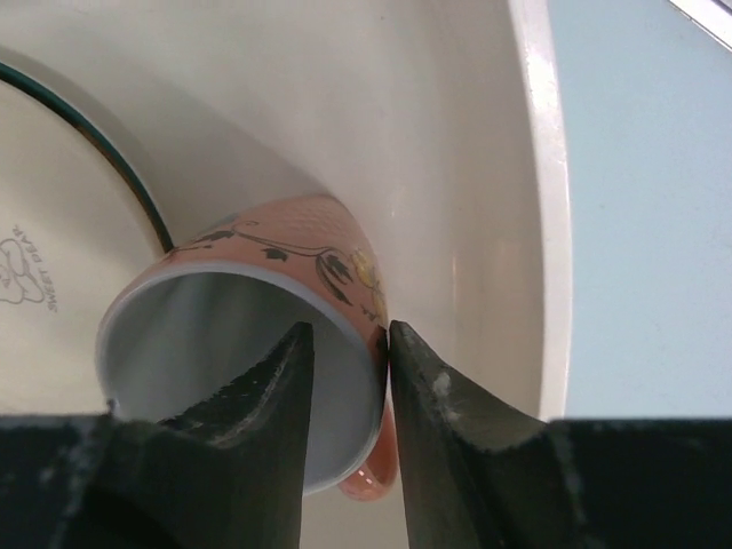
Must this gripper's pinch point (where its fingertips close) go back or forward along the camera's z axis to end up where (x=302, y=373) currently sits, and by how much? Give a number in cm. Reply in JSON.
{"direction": "back", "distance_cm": 3.6}

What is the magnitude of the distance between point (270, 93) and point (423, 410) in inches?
6.24

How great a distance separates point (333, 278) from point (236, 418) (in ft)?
0.189

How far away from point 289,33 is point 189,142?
0.064m

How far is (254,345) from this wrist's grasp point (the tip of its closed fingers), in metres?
0.049

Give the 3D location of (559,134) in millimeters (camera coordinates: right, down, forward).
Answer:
(48, -35, 123)

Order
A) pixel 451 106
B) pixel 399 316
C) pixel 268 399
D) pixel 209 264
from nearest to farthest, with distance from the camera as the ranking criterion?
pixel 268 399
pixel 209 264
pixel 451 106
pixel 399 316

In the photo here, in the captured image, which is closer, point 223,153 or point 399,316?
point 223,153

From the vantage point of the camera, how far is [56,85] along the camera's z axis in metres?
0.209

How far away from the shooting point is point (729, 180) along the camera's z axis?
0.645 feet

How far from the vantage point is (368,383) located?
5.18 inches

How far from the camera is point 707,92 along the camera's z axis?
185 millimetres

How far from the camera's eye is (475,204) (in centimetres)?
19.6

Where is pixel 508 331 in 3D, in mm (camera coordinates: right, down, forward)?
(60, 24, 208)

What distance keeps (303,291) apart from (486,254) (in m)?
0.108

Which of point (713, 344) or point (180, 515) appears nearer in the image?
point (180, 515)

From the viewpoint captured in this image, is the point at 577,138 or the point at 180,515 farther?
the point at 577,138

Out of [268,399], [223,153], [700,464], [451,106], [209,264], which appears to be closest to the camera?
[700,464]

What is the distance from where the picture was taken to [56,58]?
20.3cm

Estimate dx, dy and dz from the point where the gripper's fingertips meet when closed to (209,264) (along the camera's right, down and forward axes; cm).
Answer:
(-3.3, -2.0, -3.1)

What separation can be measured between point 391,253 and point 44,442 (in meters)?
0.194

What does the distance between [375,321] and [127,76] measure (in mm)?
157

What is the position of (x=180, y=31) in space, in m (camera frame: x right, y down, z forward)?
(-0.074, -0.097, 0.192)

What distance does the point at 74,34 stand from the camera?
196mm

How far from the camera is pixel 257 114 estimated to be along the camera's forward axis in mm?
204

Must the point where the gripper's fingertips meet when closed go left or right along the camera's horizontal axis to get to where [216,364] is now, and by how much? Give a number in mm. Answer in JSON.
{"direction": "left", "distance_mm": 48}

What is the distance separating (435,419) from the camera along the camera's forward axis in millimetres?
78
